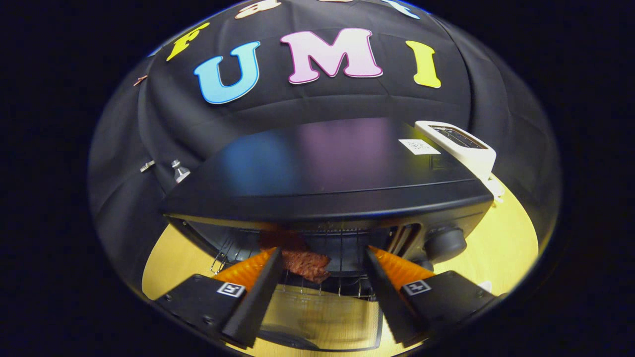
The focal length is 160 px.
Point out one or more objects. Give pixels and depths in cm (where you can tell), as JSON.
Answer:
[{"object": "wooden table", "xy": [501, 248]}, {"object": "black toaster oven", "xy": [337, 168], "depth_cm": 12.1}, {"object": "wire rack", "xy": [342, 290]}, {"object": "white slot toaster", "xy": [459, 146]}]

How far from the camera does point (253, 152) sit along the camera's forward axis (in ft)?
0.597

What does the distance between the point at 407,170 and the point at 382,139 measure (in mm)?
69

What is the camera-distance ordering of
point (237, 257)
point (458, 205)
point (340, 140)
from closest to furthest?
point (458, 205) → point (340, 140) → point (237, 257)

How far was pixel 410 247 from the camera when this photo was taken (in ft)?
0.348

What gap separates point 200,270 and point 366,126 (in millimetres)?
449

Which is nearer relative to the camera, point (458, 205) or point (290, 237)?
point (458, 205)

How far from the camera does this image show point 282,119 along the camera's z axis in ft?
1.810

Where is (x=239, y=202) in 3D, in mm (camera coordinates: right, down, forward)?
(-59, 14, 106)

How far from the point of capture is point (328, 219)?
0.085 m

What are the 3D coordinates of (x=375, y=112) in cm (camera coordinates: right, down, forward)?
(20.1, -31.4, 53.2)

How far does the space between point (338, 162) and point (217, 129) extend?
0.676m

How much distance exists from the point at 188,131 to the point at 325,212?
0.823m

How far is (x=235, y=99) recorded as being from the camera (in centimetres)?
48.8

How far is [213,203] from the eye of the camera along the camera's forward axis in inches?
4.31

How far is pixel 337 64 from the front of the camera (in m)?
0.420

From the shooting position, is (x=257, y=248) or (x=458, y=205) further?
(x=257, y=248)

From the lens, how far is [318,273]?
0.146 metres
